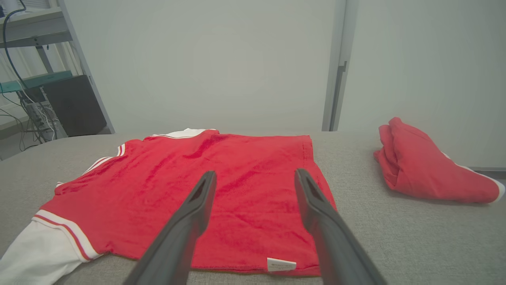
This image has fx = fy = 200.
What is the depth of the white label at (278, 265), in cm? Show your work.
Real span ~ 2.8 cm
Edges: (267, 265), (296, 265)
Span in pixels = 296 - 267 = 29 px
Depth = focal length * real span / span in pixels = 200 * 2.8 / 29 = 19.3 cm
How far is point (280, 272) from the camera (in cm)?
19.6
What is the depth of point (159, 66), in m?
0.745
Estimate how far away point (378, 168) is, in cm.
33.3
